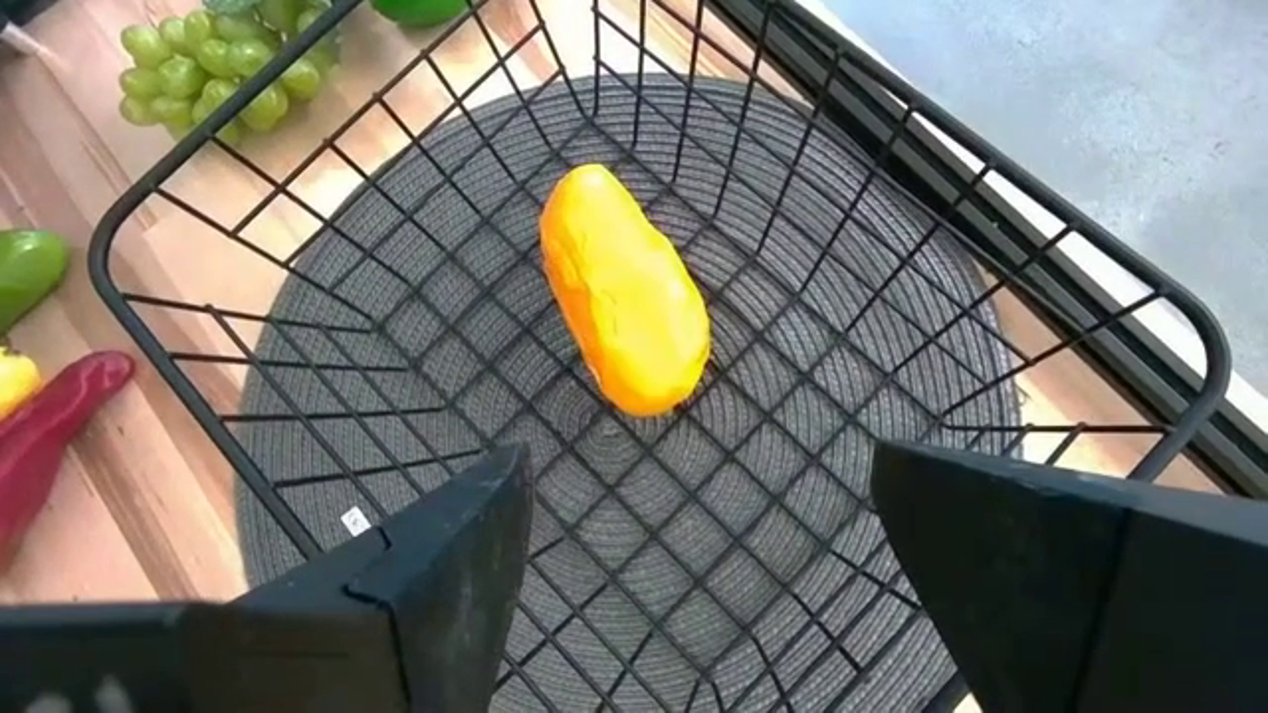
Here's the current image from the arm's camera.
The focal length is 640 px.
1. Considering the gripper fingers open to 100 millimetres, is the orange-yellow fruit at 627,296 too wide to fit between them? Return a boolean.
False
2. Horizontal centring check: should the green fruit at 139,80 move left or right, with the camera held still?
right
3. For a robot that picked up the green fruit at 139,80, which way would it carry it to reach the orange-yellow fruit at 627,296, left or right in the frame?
right
